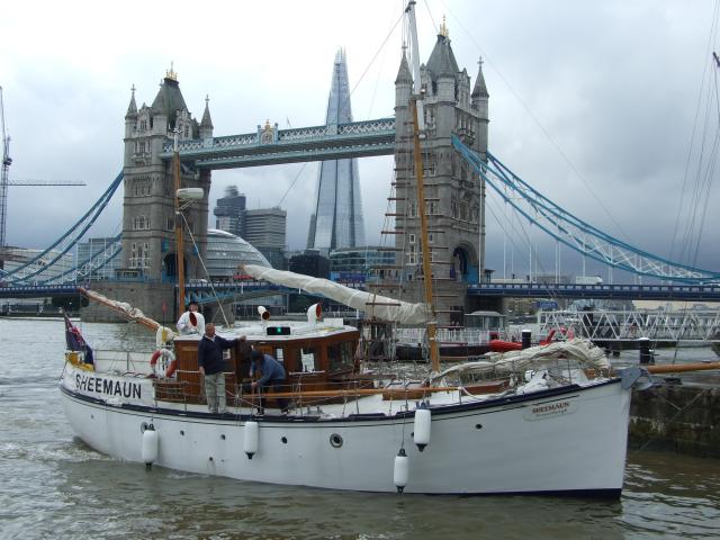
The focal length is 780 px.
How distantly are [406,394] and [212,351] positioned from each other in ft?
11.8

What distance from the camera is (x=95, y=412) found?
53.6 ft

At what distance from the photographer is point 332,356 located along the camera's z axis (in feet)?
48.4

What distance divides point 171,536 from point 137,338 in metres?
42.1

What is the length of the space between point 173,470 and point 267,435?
240cm

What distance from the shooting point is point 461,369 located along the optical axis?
13.3m

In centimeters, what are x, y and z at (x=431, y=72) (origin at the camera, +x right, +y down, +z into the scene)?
(650, -1796, 7062)

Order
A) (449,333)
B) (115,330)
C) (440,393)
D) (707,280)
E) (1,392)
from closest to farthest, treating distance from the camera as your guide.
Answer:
(440,393)
(1,392)
(449,333)
(707,280)
(115,330)

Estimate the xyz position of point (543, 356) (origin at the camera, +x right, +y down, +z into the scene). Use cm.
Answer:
(308, 144, 1298)

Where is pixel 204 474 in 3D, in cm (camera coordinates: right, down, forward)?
(-283, 371, 1412)

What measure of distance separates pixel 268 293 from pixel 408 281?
1689 centimetres

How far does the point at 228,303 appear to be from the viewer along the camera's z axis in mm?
79125

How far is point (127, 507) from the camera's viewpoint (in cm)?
1277

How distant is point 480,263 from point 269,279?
5584 centimetres

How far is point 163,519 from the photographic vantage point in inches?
481

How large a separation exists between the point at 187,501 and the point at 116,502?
48.8 inches

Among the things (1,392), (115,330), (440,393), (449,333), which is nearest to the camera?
(440,393)

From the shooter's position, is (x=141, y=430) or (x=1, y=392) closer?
(x=141, y=430)

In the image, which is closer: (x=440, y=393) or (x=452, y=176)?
(x=440, y=393)

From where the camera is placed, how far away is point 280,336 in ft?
46.8

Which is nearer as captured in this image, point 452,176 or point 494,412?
point 494,412

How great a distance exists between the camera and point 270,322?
1570 cm

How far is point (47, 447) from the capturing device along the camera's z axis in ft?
57.0
